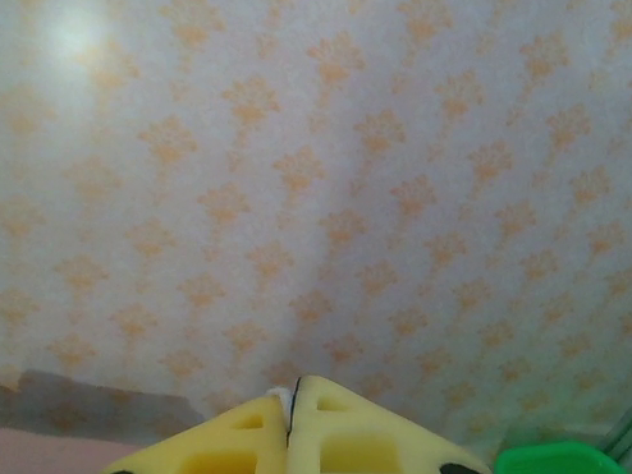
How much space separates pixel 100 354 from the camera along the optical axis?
0.633 meters

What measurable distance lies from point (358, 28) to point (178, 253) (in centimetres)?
31.3

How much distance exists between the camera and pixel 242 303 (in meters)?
0.633

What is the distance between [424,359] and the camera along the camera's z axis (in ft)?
2.450

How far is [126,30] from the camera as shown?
441 mm

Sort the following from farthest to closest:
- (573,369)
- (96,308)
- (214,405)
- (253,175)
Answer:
(573,369), (214,405), (96,308), (253,175)

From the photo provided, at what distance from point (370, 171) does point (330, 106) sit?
3.59 inches

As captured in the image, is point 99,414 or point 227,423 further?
point 99,414

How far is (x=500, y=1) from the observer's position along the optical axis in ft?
1.621

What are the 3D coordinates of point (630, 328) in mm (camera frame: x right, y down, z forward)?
(473, 139, 791)

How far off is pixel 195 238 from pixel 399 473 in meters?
0.530

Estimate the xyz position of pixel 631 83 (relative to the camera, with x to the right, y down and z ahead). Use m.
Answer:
(0.347, -0.170, 0.569)

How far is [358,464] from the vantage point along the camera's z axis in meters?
0.072

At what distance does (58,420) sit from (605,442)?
3.007ft

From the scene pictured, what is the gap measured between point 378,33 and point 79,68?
0.286 metres

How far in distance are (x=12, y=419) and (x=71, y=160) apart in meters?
0.405

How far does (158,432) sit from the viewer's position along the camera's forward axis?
72.7 cm

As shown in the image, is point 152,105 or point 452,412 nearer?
point 152,105

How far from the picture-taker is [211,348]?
0.662 m

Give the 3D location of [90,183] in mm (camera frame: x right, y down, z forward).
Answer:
(-237, -56, 511)

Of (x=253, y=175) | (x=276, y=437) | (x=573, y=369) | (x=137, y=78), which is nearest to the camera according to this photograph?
(x=276, y=437)

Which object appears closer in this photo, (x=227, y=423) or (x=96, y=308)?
(x=227, y=423)

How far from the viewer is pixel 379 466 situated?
71mm
